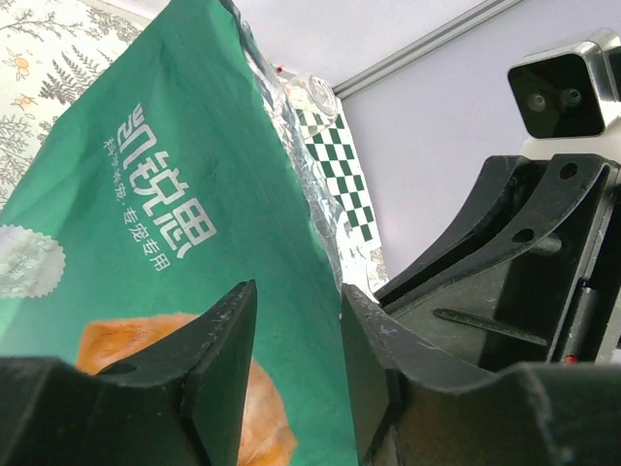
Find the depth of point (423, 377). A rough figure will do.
~70 mm
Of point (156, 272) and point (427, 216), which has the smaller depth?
point (156, 272)
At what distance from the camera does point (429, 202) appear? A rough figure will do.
~924 mm
